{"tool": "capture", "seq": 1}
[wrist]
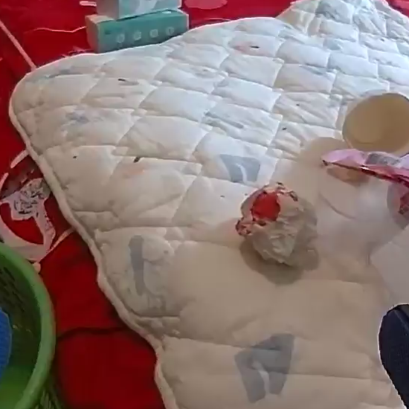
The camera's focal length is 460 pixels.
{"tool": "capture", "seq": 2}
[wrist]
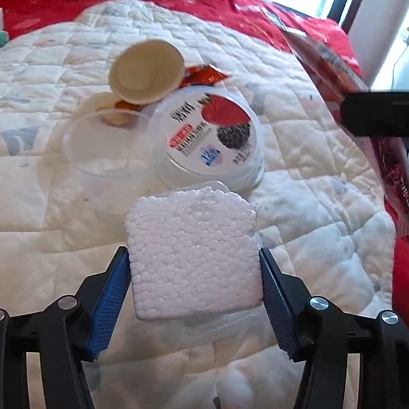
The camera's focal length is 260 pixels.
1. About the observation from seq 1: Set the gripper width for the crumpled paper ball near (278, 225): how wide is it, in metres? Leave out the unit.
0.063
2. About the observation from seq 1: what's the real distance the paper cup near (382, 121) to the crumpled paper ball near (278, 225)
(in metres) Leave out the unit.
0.179
